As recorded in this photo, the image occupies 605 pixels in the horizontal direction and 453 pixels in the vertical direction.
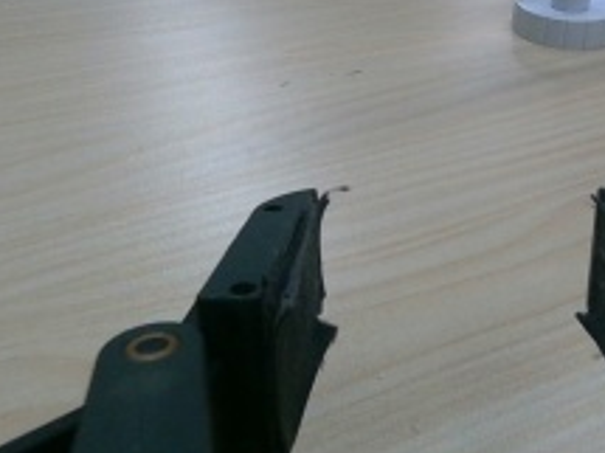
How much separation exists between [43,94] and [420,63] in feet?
0.565

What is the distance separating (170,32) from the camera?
34.2 cm

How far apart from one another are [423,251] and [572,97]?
123 millimetres

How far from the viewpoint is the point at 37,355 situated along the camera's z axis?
170 mm

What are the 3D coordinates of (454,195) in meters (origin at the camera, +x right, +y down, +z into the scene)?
(0.052, -0.011, 0.205)

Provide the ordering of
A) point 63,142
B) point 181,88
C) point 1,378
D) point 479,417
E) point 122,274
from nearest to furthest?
point 479,417
point 1,378
point 122,274
point 63,142
point 181,88

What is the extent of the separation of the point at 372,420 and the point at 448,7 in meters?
0.276

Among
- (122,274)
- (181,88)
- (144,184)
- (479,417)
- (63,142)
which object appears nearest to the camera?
(479,417)

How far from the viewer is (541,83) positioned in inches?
10.30

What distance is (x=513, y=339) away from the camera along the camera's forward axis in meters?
0.155

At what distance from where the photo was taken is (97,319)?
17.9 cm

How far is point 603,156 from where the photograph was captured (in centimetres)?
21.3

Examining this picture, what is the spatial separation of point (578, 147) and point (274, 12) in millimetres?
204

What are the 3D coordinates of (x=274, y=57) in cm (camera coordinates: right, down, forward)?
(-1.3, -8.4, 30.5)

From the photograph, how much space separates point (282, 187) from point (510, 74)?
0.421 ft

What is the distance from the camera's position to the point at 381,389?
148 millimetres

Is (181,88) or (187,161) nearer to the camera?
(187,161)

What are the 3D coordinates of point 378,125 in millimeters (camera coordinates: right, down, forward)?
(31, -41, 247)

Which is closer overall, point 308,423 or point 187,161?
point 308,423

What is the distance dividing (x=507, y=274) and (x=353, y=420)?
0.212 ft

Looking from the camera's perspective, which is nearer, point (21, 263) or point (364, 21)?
point (21, 263)

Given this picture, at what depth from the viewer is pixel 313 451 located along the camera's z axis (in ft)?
0.452

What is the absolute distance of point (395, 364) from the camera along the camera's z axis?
0.502 ft
